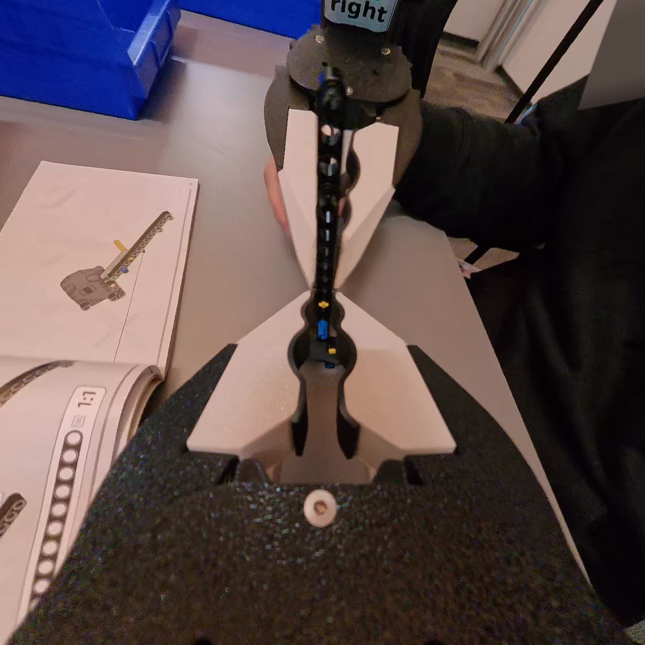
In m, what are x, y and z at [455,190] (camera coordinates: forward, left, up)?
(0.280, -0.138, 0.136)

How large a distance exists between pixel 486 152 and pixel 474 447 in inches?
12.23

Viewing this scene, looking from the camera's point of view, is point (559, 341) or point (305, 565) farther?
point (559, 341)

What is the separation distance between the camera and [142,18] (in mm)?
343

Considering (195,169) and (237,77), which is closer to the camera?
(195,169)

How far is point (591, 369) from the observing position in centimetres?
22.8

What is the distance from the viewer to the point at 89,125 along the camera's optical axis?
0.884ft

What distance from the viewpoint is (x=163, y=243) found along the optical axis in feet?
0.743

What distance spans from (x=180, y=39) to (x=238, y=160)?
0.262 m

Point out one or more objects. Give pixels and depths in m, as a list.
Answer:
- open instruction booklet (94, 258): 0.208 m
- grey table (223, 146): 0.299 m
- long black lego beam (326, 223): 0.103 m

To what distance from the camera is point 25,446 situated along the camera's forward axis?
0.404 feet

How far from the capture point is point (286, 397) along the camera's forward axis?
3.01 inches

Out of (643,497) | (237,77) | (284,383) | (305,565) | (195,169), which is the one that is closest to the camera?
(305,565)

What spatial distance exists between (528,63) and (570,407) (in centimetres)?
375.6

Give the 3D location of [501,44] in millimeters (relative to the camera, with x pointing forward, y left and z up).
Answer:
(2714, -1790, 2791)

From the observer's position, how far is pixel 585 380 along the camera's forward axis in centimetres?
22.9

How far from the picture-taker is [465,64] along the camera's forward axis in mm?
2792

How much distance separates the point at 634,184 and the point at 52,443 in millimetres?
416
